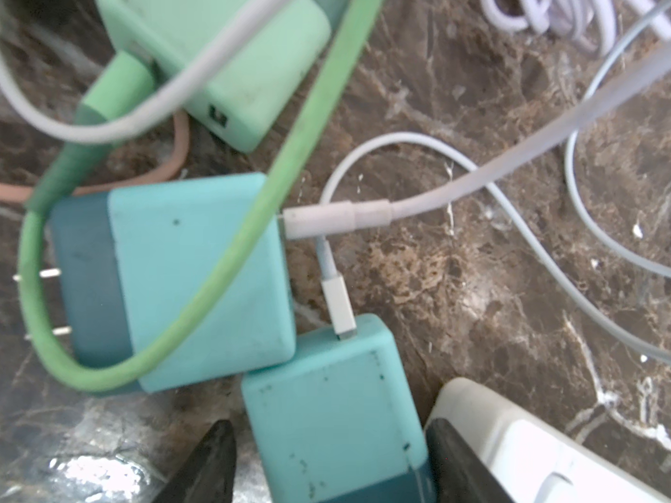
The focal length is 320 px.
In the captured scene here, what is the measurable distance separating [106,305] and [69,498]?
6.2cm

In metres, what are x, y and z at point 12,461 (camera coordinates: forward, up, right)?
(0.080, -0.050, -0.083)

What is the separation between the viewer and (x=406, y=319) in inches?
4.55

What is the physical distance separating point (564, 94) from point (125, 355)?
0.18 meters

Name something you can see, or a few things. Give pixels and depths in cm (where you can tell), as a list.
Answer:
- mint plug (222, 33)
- teal plug (336, 431): 7.6 cm

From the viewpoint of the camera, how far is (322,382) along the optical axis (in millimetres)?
76

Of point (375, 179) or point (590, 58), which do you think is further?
point (590, 58)

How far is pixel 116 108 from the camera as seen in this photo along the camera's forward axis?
0.219ft

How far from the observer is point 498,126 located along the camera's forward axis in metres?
0.13

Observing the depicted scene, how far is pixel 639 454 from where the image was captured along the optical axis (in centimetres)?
15.5

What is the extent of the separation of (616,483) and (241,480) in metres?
0.12

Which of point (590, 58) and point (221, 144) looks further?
point (590, 58)

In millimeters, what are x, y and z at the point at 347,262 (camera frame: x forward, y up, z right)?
(109, -4, 4)

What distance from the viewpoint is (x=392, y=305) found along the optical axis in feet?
0.37

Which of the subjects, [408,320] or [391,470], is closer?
[391,470]

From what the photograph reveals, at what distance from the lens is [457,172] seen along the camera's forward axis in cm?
12.2

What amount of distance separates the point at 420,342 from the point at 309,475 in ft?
0.19

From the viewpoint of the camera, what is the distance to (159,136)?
9.0 cm
